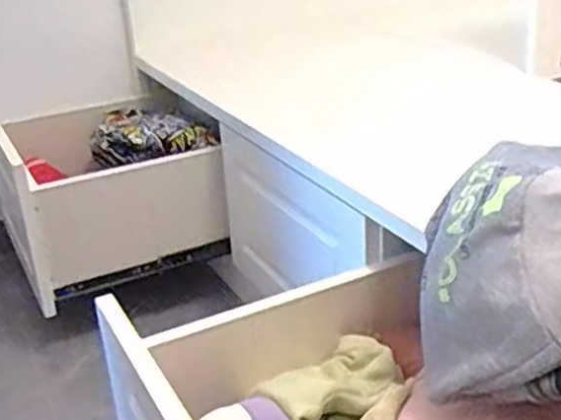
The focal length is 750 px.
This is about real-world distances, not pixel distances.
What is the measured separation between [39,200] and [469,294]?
822mm

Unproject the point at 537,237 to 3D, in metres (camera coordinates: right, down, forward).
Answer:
(0.241, 0.025, 0.704)

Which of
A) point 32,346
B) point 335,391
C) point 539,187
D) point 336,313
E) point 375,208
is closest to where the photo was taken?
point 539,187

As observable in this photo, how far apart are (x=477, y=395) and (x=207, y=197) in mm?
813

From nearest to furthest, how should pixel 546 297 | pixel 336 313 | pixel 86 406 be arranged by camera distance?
pixel 546 297, pixel 336 313, pixel 86 406

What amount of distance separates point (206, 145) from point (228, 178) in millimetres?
75

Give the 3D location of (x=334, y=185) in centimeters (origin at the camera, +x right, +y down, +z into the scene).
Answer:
(11.1, -5.0, 154.0)

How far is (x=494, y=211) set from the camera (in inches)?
29.02

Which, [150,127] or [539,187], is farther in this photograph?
[150,127]

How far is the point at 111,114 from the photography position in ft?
5.462

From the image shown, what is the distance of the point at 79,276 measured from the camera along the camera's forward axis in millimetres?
1336

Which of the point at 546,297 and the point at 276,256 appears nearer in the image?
the point at 546,297

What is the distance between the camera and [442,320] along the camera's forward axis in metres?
0.733

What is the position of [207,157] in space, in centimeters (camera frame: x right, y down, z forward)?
(-13.6, -9.9, 140.4)

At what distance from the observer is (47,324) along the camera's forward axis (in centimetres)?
137.9

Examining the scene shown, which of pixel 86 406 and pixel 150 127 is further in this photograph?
pixel 150 127

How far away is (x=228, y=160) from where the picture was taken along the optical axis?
141.7 cm

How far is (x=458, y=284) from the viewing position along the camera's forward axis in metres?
0.726

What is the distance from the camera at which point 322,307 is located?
95.2cm

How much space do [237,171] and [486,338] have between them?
0.813m

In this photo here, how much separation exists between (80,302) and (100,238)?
12.6 centimetres

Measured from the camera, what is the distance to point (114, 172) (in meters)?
1.339

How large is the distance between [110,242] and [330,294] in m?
0.540
